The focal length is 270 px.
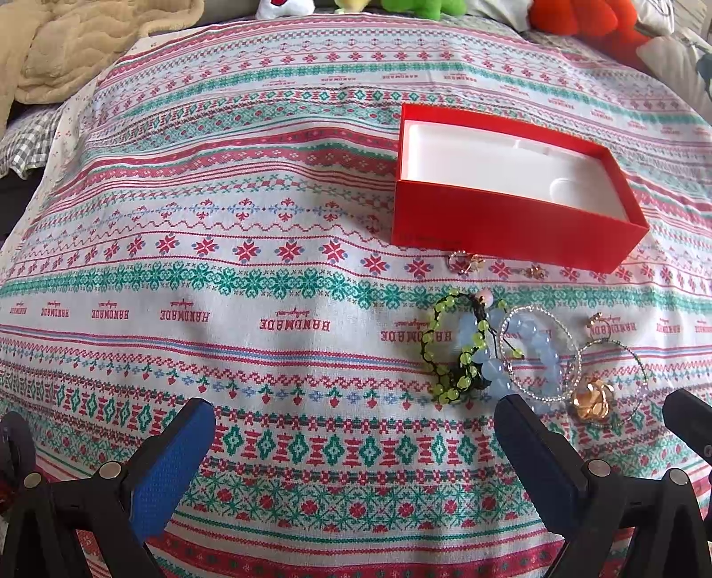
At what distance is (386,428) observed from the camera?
147 millimetres

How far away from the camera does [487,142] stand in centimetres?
20.5

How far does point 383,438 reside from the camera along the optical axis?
145 millimetres

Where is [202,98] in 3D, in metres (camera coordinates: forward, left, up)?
(0.273, 0.165, 0.216)

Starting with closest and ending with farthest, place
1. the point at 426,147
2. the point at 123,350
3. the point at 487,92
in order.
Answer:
1. the point at 123,350
2. the point at 426,147
3. the point at 487,92

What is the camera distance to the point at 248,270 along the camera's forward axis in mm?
186

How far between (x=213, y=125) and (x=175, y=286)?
0.572ft

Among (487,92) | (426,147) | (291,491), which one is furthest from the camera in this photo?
(487,92)

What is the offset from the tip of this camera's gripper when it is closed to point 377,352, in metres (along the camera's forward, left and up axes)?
(0.036, -0.011, 0.007)

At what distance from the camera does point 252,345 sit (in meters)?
0.166

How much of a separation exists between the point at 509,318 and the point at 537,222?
59mm

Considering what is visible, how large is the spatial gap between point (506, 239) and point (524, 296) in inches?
1.46

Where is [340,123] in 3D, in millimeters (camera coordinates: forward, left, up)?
(244, 13, 147)

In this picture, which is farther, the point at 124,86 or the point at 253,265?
the point at 124,86

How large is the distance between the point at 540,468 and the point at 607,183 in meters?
0.234

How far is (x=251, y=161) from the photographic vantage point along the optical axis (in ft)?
0.724

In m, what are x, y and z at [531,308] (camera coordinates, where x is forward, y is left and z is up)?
(0.178, -0.107, -0.006)

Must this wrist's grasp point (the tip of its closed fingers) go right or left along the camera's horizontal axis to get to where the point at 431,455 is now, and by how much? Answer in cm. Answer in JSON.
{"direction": "right", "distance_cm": 3.6}

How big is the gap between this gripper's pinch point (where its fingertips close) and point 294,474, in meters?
0.057

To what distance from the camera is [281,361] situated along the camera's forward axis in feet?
0.533

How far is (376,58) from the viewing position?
12.24 inches

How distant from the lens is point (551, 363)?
161mm

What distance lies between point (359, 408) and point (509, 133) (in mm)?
216

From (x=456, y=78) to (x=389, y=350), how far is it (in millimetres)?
311

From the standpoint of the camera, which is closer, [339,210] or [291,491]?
[291,491]

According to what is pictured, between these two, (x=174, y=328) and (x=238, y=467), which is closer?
(x=238, y=467)

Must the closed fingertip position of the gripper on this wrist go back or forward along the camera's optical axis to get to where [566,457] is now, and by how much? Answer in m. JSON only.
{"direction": "back", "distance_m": 0.066}
